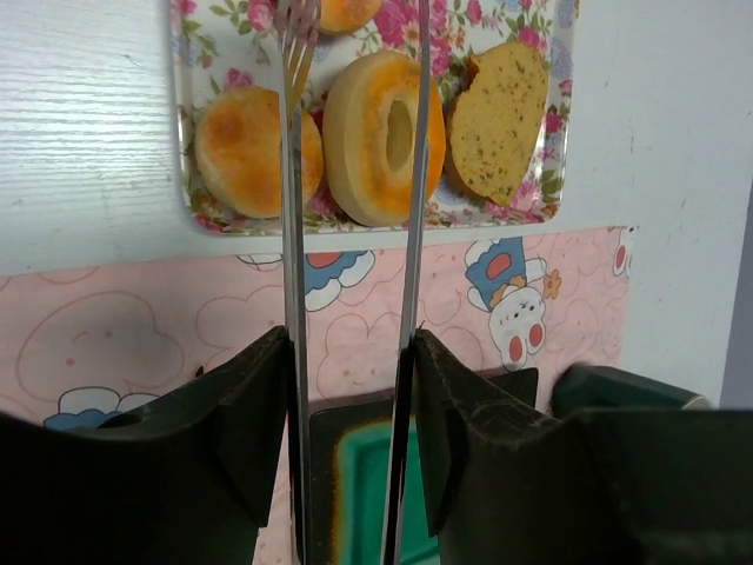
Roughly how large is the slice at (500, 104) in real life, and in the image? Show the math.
Physical span ≈ 10.7 cm
Endpoints: (470, 189), (522, 44)
Apparent span = sqrt((522 - 470)^2 + (189 - 44)^2) = 154 px
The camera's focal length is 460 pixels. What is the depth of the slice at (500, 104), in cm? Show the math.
Distance = focal length * physical span / apparent span = 460 * 10.7 / 154 = 32.0 cm
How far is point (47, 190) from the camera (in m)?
0.217
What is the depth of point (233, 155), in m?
0.222
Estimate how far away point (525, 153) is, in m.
0.334
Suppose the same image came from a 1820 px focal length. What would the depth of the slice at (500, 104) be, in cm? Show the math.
Distance = focal length * physical span / apparent span = 1820 * 10.7 / 154 = 126.5 cm
